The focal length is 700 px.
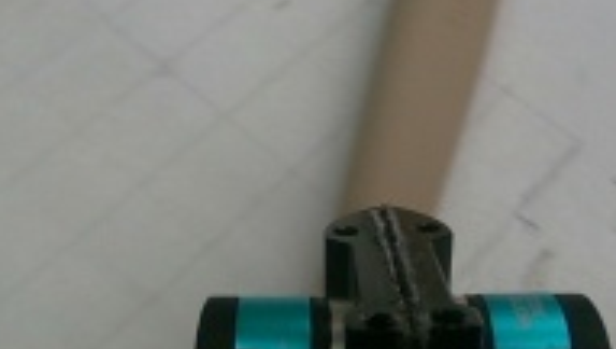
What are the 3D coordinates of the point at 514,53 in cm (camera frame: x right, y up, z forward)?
(4.7, 2.7, 16.3)

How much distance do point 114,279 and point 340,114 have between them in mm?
58

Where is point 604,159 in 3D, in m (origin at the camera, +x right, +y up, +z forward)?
(0.063, 0.003, 0.149)

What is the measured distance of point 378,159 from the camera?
0.449ft

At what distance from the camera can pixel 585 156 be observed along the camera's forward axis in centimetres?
14.9

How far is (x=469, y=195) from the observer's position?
0.14m

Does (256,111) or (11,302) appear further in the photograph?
(256,111)

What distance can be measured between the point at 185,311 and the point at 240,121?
0.143 feet

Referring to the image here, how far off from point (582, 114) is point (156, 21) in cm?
9.7

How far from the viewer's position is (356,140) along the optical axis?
0.15m

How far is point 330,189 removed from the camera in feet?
0.47

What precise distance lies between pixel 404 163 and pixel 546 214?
31mm

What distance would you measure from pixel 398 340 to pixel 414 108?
85 millimetres

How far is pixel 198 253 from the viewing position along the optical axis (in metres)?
0.13

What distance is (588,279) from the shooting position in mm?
134

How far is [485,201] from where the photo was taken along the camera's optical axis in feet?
0.47

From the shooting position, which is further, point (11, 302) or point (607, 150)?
point (607, 150)

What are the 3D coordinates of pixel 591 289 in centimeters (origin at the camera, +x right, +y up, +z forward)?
(5.5, -2.2, 13.3)

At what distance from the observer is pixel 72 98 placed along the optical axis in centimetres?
15.2
